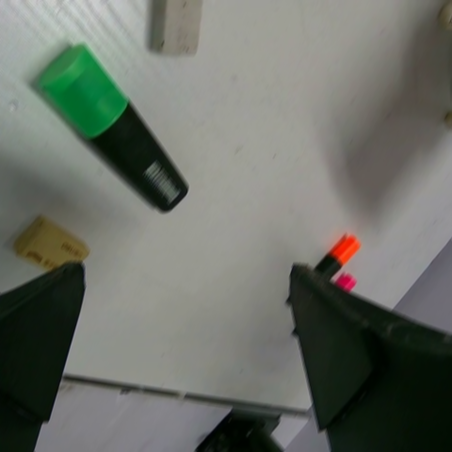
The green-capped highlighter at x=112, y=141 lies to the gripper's left.
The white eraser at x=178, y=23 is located 116 mm from the end effector's fingertips.
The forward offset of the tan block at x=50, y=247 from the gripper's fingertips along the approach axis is 32 mm.
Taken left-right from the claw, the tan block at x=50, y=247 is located 72 mm left.
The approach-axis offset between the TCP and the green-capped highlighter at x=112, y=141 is 65 mm.
